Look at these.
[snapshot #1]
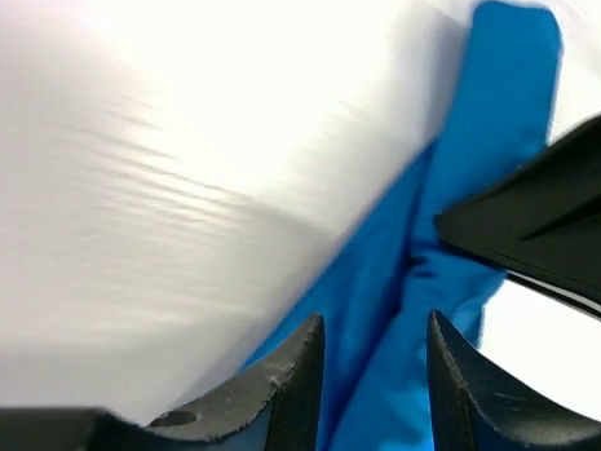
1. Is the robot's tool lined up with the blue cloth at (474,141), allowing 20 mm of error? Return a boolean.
false
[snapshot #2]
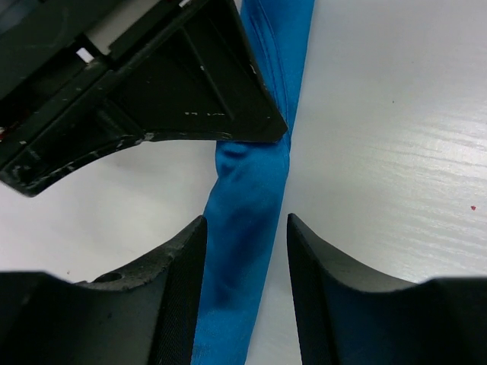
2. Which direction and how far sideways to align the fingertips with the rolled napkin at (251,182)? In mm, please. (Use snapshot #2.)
Best guess: 4 mm to the right.
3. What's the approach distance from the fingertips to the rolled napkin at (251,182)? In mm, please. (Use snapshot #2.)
Approximately 23 mm.
